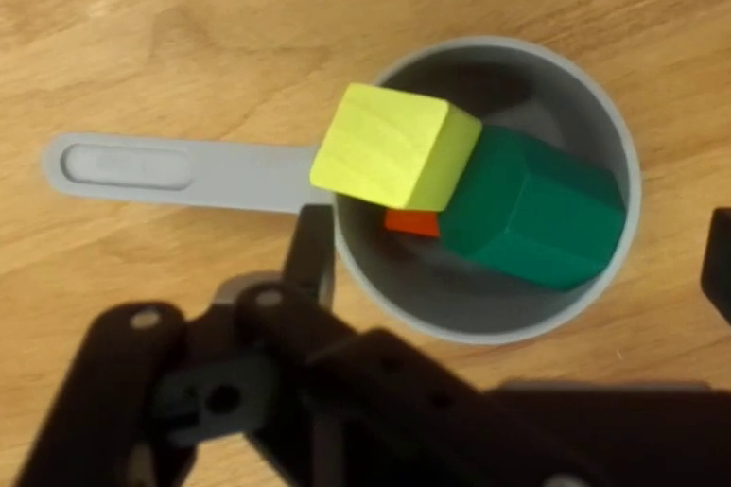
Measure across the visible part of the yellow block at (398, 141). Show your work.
Actual size ≈ 2.9 cm
Edge pixels: (380, 204), (412, 94)
Size in the image = √((412 − 380)² + (204 − 94)²) = 115 px
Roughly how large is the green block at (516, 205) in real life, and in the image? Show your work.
Actual size ≈ 4.6 cm
Edge pixels: (460, 180), (614, 249)
Size in the image = √((614 − 460)² + (249 − 180)²) = 169 px
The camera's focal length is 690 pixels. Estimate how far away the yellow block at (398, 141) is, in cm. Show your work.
Distance from the camera = focal length × actual size / size in the image = 690 × 2.9 / 115 = 17.4 cm
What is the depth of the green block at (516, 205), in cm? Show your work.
Distance from the camera = focal length × actual size / size in the image = 690 × 4.6 / 169 = 18.8 cm
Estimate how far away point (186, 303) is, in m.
0.26
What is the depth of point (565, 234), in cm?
18.2
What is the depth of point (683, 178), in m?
0.25
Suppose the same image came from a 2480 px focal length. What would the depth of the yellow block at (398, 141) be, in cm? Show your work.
Distance from the camera = focal length × actual size / size in the image = 2480 × 2.9 / 115 = 62.5 cm
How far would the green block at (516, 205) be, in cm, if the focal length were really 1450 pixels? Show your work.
Distance from the camera = focal length × actual size / size in the image = 1450 × 4.6 / 169 = 39.5 cm
